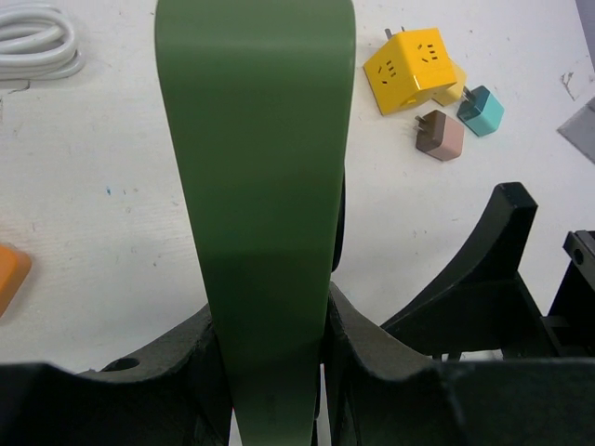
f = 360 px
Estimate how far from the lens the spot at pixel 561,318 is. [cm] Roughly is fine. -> Looks like 16 centimeters.
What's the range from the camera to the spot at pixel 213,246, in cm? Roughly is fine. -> Roughly 7 centimeters from the viewpoint.
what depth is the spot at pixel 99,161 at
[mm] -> I'd say 266 millimeters.
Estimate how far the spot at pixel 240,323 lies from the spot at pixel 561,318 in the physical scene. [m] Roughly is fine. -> About 0.15 meters, straight-line.
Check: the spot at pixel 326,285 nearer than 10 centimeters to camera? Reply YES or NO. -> YES
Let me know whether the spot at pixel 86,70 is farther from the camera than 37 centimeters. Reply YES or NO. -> NO
